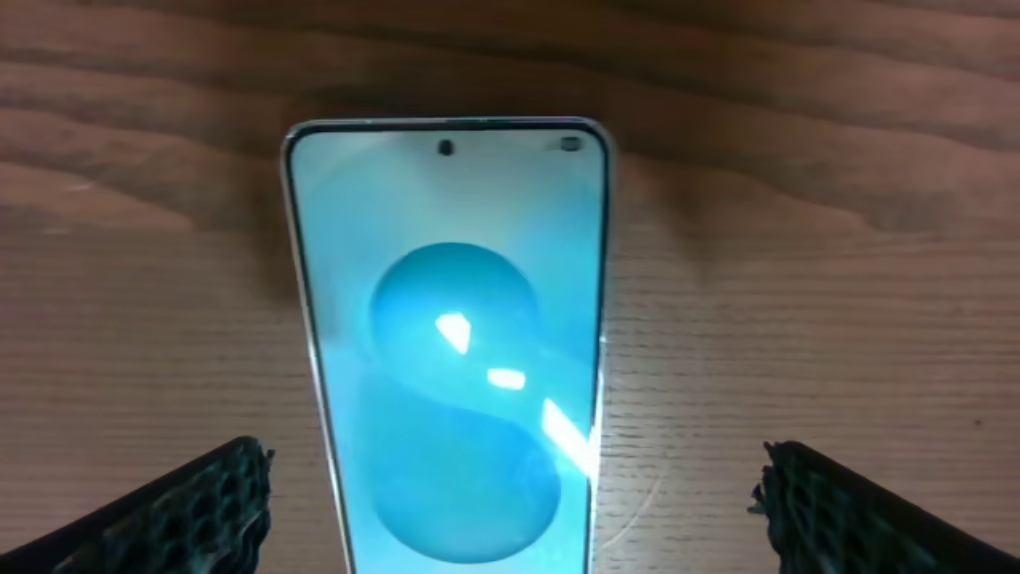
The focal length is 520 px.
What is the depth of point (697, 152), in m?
0.117
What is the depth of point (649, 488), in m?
0.149
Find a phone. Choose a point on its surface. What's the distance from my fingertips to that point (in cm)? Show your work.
Where the fingertips would meet: pixel (509, 471), depth ~ 9.5 cm
Phone: pixel (448, 209), depth ~ 11.1 cm
Forward = object depth - fingertip depth = 11.1 - 9.5 = 1.6 cm
Right of the fingertips ~ -1.3 cm
Down from the fingertips ~ -5.0 cm
Total distance = sqrt(forward**2 + right**2 + down**2) = sqrt(1.6**2 + (-1.3)**2 + (-5.0)**2) = 5.4 cm
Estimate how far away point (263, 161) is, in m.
0.114
